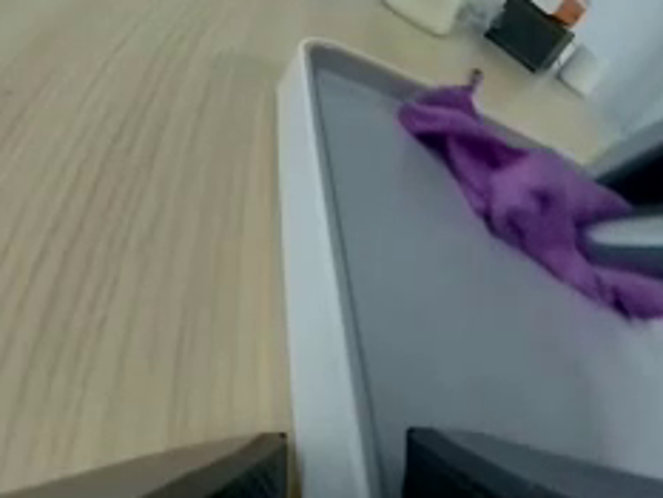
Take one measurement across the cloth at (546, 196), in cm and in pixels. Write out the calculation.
True size ≈ 5.2 cm
Edges: (508, 243), (573, 165)
Apparent size = sqrt((573 - 508)^2 + (243 - 165)^2) = 102 px
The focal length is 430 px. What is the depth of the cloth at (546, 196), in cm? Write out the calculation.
Depth = focal length * true size / apparent size = 430 * 5.2 / 102 = 21.9 cm
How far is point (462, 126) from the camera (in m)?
0.229
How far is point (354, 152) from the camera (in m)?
0.203
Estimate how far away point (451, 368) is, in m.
0.138
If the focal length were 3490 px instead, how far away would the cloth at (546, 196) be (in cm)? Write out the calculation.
Depth = focal length * true size / apparent size = 3490 * 5.2 / 102 = 177.9 cm
